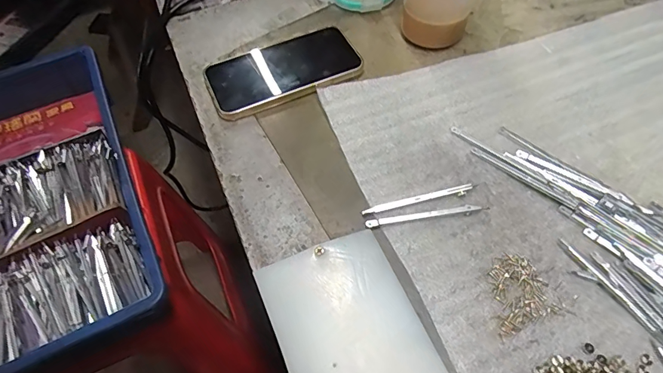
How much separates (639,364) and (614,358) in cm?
1.5

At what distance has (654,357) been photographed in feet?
0.908

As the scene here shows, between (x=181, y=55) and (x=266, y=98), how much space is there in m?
0.121

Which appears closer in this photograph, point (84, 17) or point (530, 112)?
point (530, 112)

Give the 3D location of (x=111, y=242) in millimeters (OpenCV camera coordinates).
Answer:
(-214, 55, 419)

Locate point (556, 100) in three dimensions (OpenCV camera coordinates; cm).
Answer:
(20.5, -7.9, 39.3)

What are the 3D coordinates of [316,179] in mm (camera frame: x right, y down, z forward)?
(-12, -6, 358)

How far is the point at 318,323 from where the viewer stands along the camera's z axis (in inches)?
11.45

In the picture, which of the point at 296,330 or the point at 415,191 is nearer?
the point at 296,330

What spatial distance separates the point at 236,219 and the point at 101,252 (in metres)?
0.176

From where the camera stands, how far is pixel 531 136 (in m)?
0.375

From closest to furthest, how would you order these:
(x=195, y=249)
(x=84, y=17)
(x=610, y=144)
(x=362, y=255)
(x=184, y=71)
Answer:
(x=362, y=255)
(x=610, y=144)
(x=184, y=71)
(x=195, y=249)
(x=84, y=17)

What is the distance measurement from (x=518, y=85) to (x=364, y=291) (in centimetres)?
25.0

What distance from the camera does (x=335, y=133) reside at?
381mm

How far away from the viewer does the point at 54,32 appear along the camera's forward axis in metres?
1.225

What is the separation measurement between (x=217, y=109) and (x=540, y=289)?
307 millimetres

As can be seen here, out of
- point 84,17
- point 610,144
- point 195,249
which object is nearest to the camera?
point 610,144

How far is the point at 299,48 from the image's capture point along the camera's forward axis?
43.0 centimetres

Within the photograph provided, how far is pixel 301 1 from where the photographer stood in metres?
0.478

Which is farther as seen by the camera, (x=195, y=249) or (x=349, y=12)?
(x=195, y=249)

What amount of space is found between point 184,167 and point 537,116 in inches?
35.66

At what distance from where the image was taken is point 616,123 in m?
0.376

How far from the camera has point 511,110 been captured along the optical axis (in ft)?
1.286
